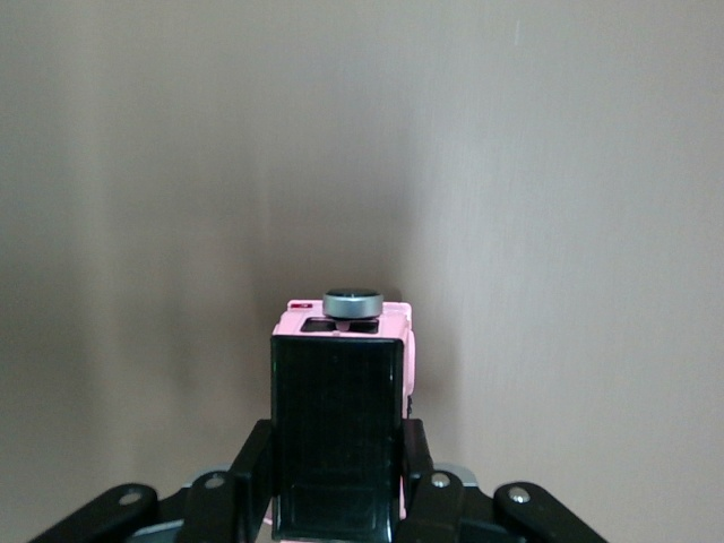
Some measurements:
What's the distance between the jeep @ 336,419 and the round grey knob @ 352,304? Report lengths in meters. 0.04 m.
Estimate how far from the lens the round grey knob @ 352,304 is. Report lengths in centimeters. 14 cm.
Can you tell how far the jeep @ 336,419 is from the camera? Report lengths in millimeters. 132 mm.
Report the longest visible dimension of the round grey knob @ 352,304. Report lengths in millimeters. 19 mm.
